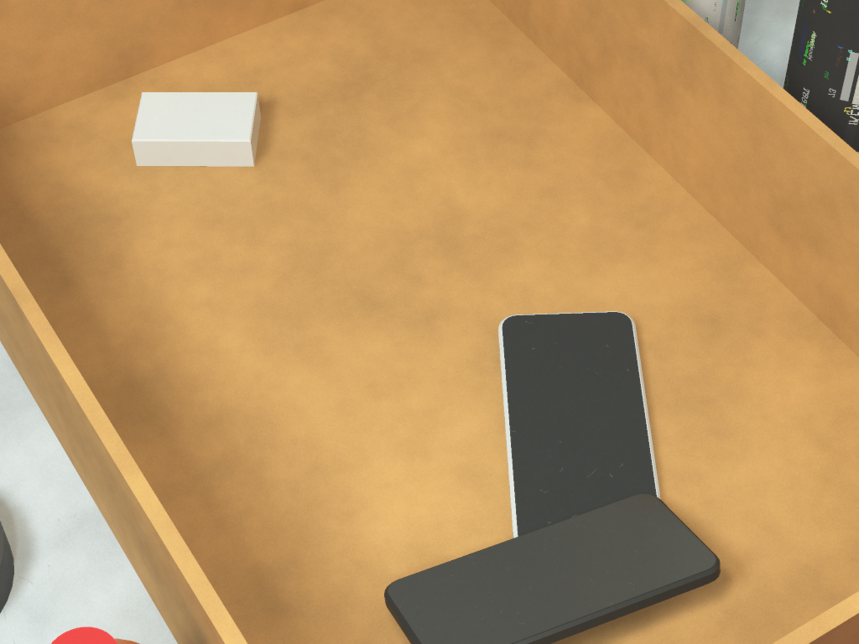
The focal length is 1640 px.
[request] How far into the scene is the box at (196, 129), counting from the camera?
[reply] That's 991mm.
[request] How far would I have to move to get from the phone at (555, 579) to the spot at pixel (606, 237) in a straight line?
[reply] 257mm
[request] Which is the more distant of the spot at pixel (625, 358) and the phone at (555, 579)?
[reply] The spot at pixel (625, 358), it's more distant.
[request] Report the depth value at the spot at pixel (106, 344).
[reply] The depth is 911mm.
[request] Guess how far the spot at pixel (238, 169) is from the lens.
[reply] Roughly 1000mm.
